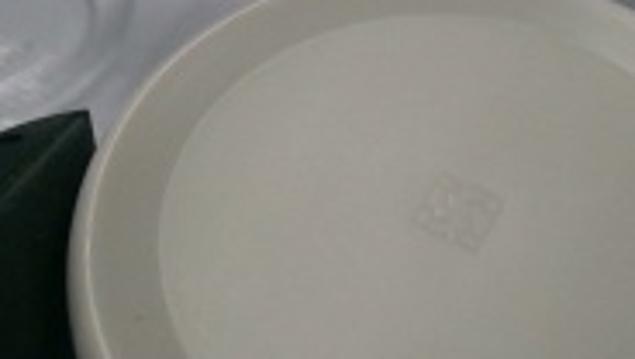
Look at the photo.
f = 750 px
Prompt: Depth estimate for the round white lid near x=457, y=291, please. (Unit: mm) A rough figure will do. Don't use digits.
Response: Seventy-one millimetres

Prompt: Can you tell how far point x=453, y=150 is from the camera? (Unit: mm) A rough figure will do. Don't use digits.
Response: Eighty millimetres

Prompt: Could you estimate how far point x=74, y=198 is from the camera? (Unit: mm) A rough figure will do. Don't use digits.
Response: Eighty-four millimetres

